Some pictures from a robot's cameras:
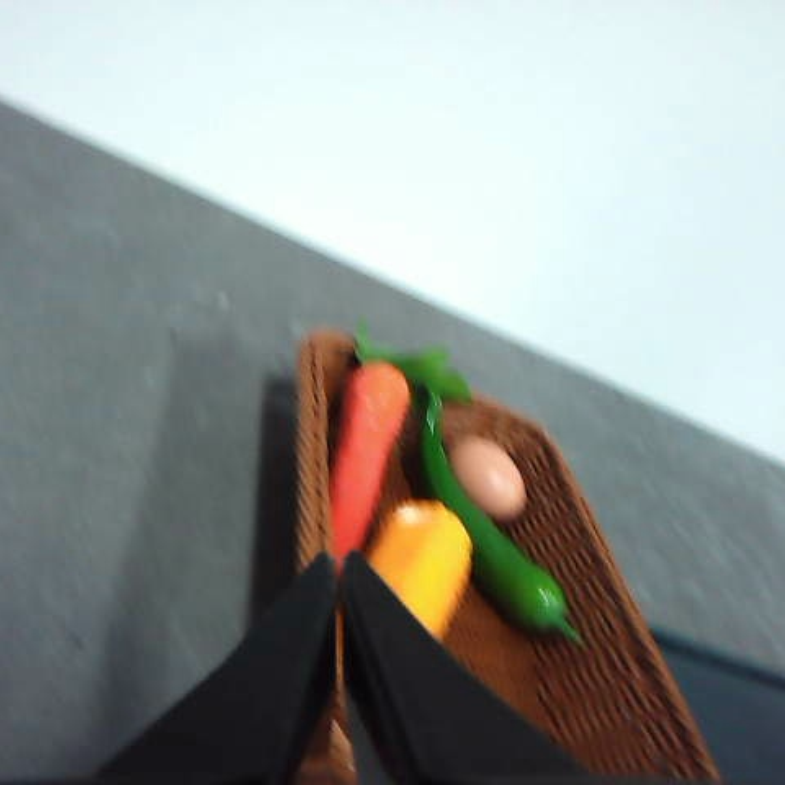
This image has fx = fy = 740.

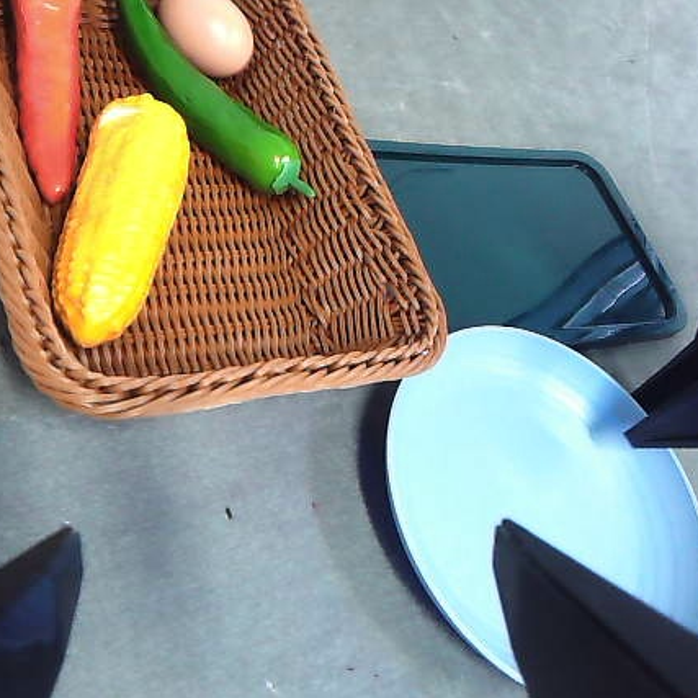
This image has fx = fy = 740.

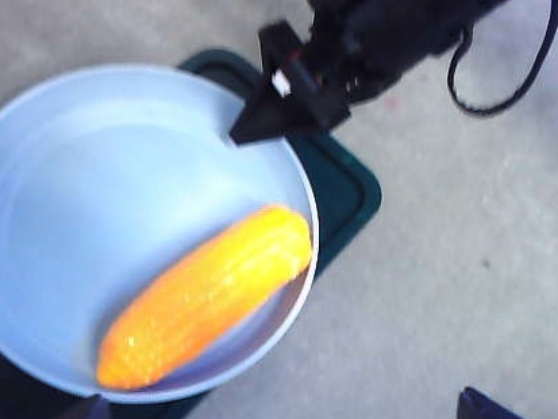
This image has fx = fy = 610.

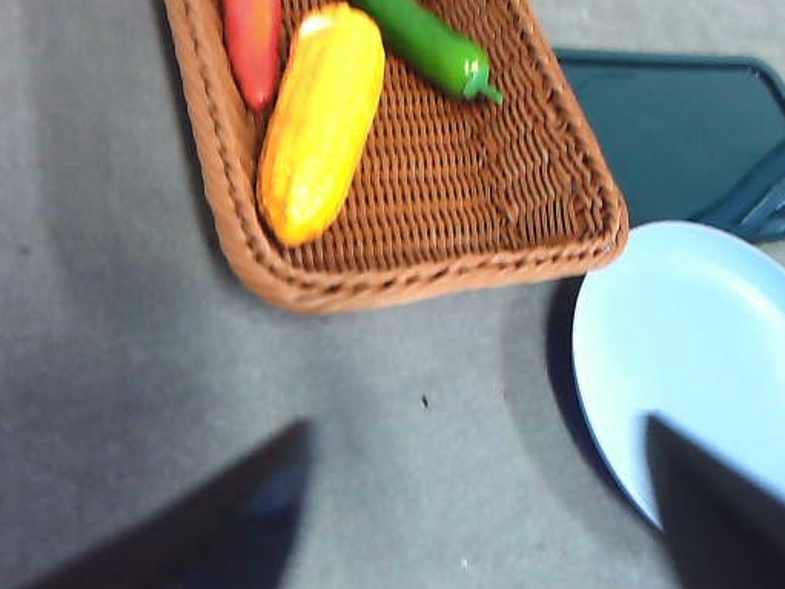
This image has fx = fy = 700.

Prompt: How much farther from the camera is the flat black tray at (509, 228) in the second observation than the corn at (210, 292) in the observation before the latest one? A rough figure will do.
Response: 19 centimetres.

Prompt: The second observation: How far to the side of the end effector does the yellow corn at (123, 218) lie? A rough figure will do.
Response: Left: 7 centimetres.

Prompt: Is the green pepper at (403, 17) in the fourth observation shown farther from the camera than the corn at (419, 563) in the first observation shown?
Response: Yep.

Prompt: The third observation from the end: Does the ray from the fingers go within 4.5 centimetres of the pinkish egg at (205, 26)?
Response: Nope.

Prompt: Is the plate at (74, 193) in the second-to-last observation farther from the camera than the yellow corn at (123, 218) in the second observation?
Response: Yep.

